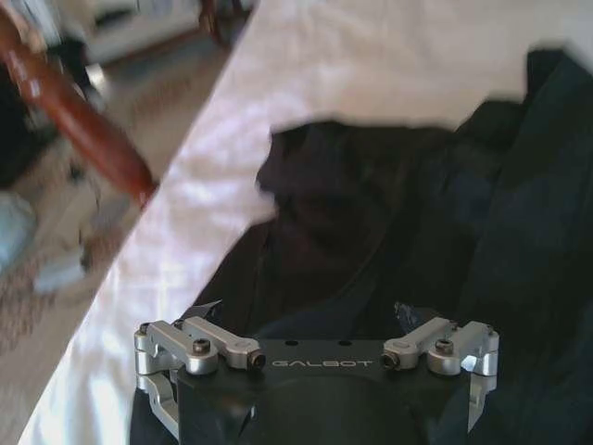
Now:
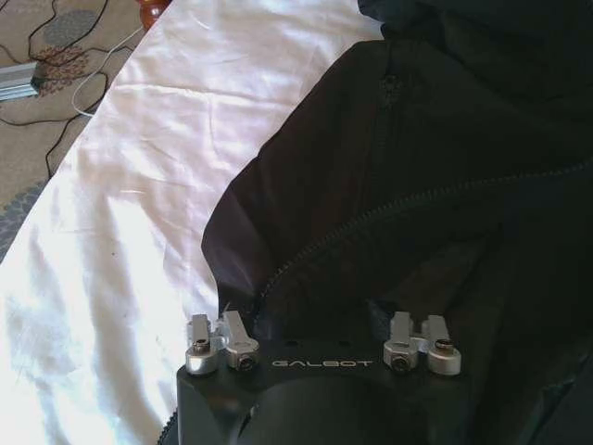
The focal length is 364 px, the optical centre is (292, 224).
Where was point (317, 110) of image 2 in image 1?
[220, 284]
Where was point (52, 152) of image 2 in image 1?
hidden
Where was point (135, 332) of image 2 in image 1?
out of view
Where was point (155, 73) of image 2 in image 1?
[127, 271]
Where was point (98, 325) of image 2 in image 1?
out of view
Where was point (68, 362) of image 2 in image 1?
out of view
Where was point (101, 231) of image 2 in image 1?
[82, 406]
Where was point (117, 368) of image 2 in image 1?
out of view
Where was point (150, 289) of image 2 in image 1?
out of view
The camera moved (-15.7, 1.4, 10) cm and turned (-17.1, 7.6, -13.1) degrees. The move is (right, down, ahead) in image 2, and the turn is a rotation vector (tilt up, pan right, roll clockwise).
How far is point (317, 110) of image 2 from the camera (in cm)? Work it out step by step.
In image 1: (220, 284)
Lens distortion: small
Corrected for the turn = (220, 284) rotated by (17.1, -7.6, 13.1) degrees = (168, 151)
Disparity in x = 168 − 317 = -149 px
Pixels from centre = 168 − 292 = -124 px
Depth = (focal length × move right − pixels from centre × move ahead) / disparity = (364 × (-15.7) − (-124) × 10) / (-149) = (-5714.8 − (-1240)) / (-149) = -4474.8 / (-149) = 30.0 cm
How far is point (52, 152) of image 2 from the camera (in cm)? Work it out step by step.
In image 1: hidden, so can't triangulate
Estimated depth ≈ 123.9 cm
